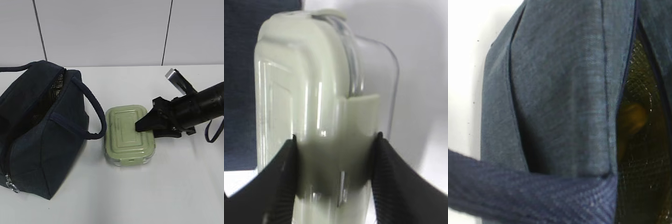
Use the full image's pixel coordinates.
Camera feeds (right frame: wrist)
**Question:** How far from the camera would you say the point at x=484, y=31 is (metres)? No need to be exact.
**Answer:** 0.32 metres

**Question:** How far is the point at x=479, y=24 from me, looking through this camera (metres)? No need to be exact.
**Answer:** 0.32 metres

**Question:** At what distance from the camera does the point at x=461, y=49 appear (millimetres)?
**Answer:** 311 millimetres

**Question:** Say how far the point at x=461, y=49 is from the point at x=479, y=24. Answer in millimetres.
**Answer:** 38 millimetres

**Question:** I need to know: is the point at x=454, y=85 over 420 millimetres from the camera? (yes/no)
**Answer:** no

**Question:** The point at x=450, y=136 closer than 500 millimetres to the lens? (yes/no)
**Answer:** yes

